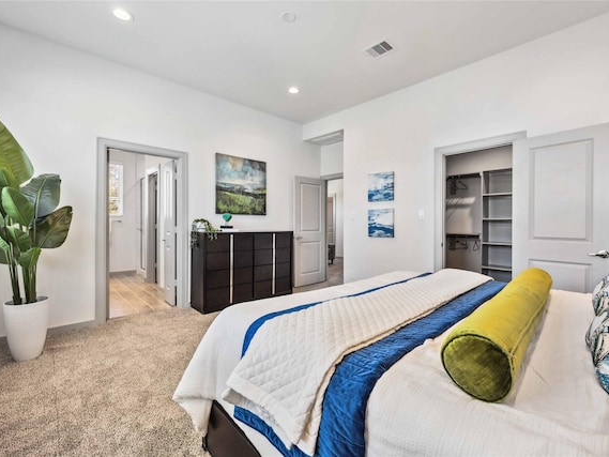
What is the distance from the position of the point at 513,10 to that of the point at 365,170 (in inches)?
91.2

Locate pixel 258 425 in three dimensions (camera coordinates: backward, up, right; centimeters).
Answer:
(-104, -73, -17)

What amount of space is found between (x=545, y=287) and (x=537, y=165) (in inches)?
73.3

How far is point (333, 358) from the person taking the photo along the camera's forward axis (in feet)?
2.94

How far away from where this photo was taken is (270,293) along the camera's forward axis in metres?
4.40

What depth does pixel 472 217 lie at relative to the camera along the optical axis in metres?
4.70

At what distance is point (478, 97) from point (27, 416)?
4.80 metres

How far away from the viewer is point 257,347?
3.46 ft

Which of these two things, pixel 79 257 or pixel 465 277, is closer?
pixel 465 277

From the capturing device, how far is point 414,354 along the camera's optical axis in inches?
37.1

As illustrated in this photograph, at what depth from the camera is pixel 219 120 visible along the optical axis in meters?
4.20

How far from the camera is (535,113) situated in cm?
290

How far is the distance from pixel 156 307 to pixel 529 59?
5283 millimetres

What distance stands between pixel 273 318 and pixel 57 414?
1630mm

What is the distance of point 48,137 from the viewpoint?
113 inches

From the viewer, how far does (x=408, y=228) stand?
3.84 metres

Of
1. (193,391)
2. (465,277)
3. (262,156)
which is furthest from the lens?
(262,156)

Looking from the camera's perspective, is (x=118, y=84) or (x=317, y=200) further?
(x=317, y=200)

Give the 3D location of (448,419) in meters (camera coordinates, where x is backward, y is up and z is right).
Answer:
(-0.67, -0.45, 0.34)

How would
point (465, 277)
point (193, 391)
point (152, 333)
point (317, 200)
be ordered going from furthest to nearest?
1. point (317, 200)
2. point (152, 333)
3. point (465, 277)
4. point (193, 391)

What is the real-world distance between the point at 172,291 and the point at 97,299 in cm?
95

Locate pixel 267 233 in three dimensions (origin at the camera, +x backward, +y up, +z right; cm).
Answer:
(-430, -8, -57)
